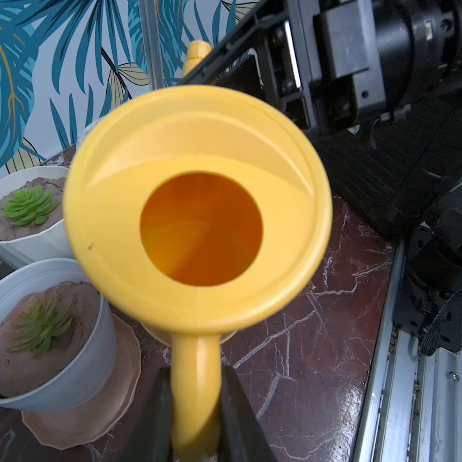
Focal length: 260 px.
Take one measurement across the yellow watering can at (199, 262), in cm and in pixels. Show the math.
Physical size ≈ 7.8 cm
Edge pixels: (116, 305), (331, 196)
Apparent size = √((331 − 116)² + (305 − 196)²) = 241 px
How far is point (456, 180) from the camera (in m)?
0.35
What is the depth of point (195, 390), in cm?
7.5
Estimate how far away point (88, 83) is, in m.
0.67
